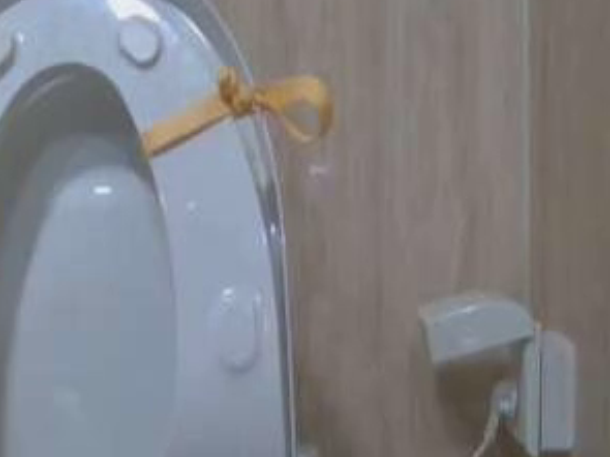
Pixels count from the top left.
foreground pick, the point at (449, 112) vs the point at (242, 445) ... point at (242, 445)
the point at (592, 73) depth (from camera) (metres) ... 0.677
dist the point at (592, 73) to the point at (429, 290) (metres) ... 0.283
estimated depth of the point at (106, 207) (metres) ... 0.607
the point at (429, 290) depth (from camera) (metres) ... 0.868
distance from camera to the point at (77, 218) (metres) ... 0.606
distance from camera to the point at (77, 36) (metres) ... 0.579
